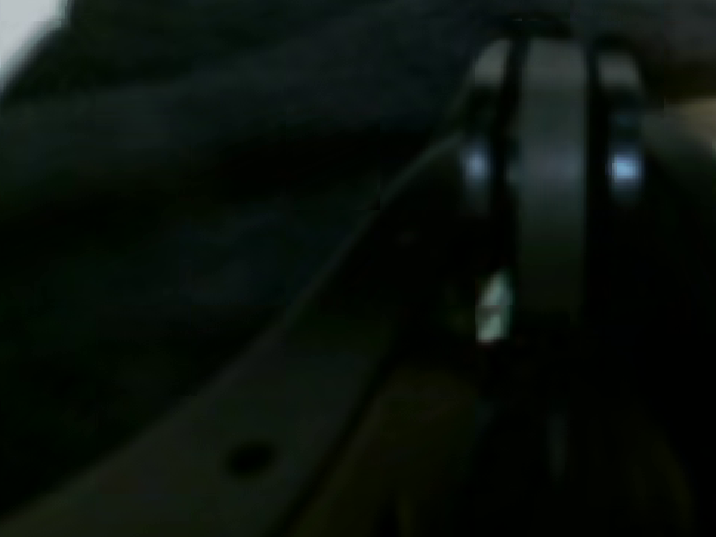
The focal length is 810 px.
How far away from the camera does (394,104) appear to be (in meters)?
0.160

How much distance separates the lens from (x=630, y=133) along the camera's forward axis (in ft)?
0.303

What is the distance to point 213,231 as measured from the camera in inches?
6.95

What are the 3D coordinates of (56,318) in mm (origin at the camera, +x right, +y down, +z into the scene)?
(-57, 9, 185)

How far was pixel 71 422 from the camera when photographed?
185 millimetres

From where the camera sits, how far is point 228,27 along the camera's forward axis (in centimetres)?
17.8

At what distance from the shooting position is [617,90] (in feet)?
0.318

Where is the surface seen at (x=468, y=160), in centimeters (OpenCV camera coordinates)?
(1.3, -1.3, 9.5)

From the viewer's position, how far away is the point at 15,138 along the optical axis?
181 mm

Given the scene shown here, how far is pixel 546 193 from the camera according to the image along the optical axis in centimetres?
9.2

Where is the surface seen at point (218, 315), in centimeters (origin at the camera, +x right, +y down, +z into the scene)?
(-2.6, 0.9, 17.6)

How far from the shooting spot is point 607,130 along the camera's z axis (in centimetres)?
9.4

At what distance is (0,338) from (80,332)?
17 millimetres
